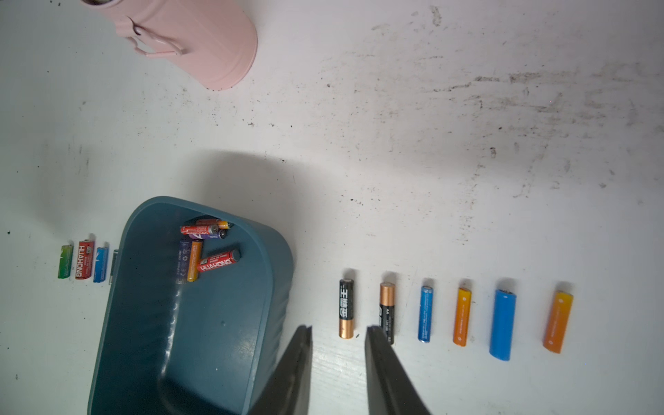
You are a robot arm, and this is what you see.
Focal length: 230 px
- In tool terms, how much left/right and up/down until the tool tip points at the box located at (x=200, y=341)? I need it in centimetres. No need to be exact.
- It needs 15 centimetres to the left and 16 centimetres down.
- How far in front of the tool tip does the box located at (x=200, y=341) sit along the tool axis, ignoring sideways offset? I need it in centimetres. No need to be exact.
- Around 11 centimetres to go.
